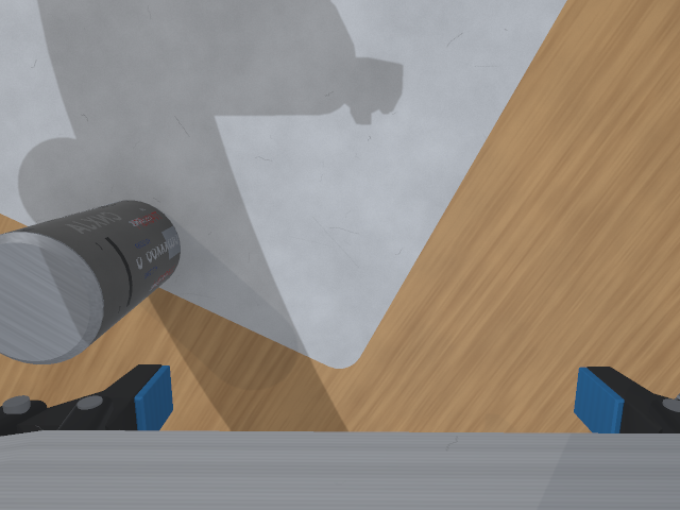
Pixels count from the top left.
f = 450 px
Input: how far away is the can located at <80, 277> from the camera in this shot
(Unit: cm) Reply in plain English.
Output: Seen from the camera, the can located at <80, 277> lies at a depth of 20.7 cm.
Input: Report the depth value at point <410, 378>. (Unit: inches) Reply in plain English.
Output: The camera is separated from point <410, 378> by 14.1 in.
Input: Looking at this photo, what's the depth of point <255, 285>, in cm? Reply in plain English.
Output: The depth of point <255, 285> is 33.7 cm.
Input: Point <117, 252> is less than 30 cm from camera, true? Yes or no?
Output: yes
